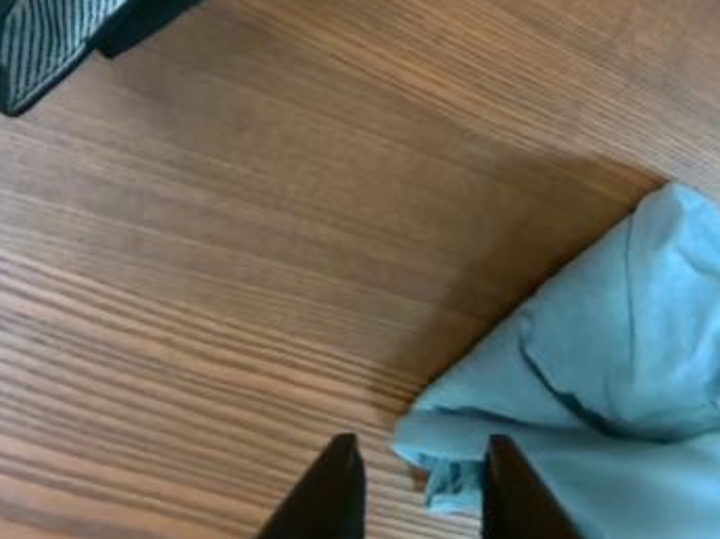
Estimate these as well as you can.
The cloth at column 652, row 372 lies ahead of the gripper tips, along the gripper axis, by 0.18 m.
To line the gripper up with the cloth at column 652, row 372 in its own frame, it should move 0.10 m right and 0.12 m down.
